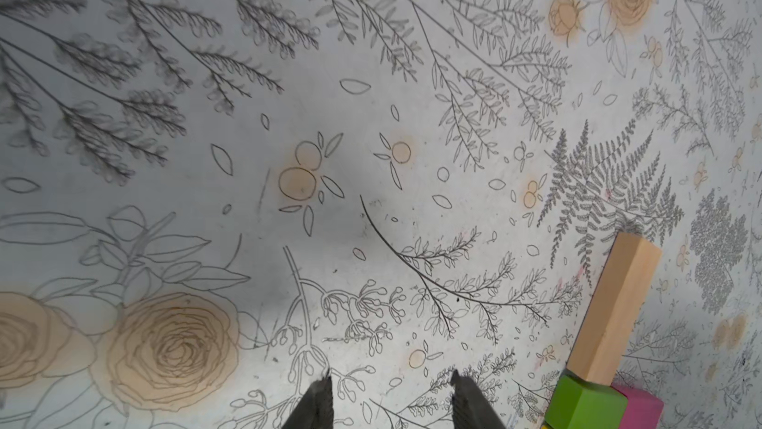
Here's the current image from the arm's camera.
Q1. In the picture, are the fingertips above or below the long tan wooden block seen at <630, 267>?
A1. below

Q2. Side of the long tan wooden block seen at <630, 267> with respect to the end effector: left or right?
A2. right

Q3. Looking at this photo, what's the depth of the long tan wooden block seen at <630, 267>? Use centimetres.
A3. 18.6

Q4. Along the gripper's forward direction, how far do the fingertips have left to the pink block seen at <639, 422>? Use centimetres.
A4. 7.7

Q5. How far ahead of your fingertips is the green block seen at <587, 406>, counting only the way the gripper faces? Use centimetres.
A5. 5.8

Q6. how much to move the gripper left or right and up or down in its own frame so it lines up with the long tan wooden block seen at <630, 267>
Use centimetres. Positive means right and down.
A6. (+14.5, +2.2)

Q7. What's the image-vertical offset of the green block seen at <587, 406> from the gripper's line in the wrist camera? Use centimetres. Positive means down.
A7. +9.6

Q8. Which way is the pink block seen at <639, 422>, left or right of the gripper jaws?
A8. right

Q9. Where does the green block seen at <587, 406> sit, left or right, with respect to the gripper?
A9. right

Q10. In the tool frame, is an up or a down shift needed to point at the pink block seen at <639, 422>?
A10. down

